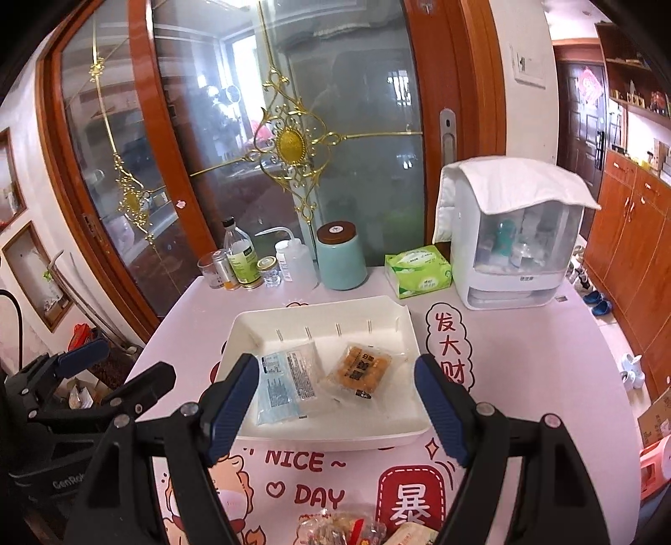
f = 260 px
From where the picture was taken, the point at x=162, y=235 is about 77 centimetres away.
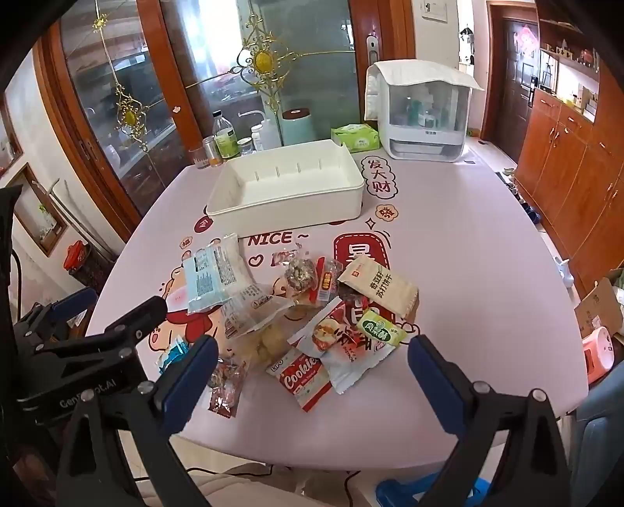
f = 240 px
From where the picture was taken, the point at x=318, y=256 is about 44 centimetres away.
